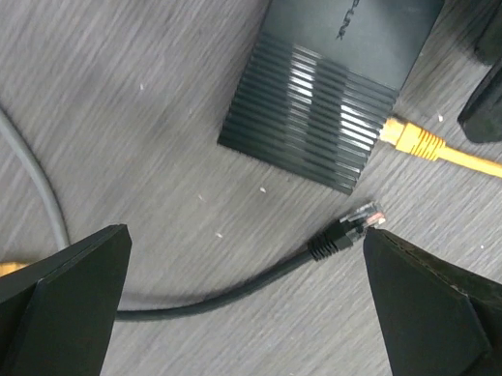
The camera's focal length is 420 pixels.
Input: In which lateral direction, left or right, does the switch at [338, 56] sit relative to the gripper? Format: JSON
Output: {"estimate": "right"}
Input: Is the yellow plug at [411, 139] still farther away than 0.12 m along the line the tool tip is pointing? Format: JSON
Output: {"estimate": false}
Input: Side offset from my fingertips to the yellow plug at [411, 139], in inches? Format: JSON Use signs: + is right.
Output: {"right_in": 3.1}
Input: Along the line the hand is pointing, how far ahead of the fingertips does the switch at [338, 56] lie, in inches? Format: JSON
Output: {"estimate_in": 2.7}
